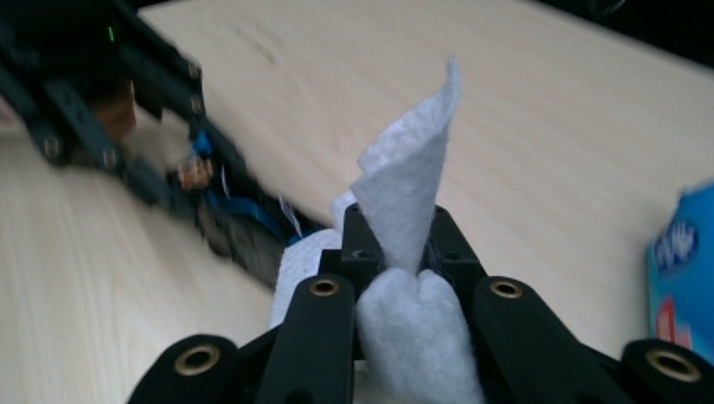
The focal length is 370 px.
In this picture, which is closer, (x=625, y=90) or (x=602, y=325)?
(x=602, y=325)

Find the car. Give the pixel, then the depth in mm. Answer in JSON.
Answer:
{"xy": [228, 209], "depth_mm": 180}

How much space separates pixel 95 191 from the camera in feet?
0.836

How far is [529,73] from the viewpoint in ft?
1.179

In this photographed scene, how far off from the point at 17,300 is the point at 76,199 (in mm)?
74

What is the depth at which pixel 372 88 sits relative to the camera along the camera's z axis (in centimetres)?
34.0

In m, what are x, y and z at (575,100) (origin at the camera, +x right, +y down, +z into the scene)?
(0.199, -0.092, 0.331)

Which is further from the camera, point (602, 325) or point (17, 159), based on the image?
point (17, 159)

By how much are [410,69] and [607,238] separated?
228 mm

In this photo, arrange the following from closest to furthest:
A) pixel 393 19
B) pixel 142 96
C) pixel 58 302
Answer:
pixel 58 302, pixel 142 96, pixel 393 19

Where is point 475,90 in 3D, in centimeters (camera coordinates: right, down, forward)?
(11.1, -10.4, 34.0)

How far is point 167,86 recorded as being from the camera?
0.652 feet

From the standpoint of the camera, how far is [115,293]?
205 mm

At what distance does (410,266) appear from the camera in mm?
82

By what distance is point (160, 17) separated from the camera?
0.435 metres

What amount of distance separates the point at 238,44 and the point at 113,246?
261 millimetres

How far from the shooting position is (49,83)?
6.82 inches

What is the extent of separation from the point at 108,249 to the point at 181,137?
0.351ft

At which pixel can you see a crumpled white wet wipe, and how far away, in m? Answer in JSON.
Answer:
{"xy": [408, 209], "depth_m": 0.080}
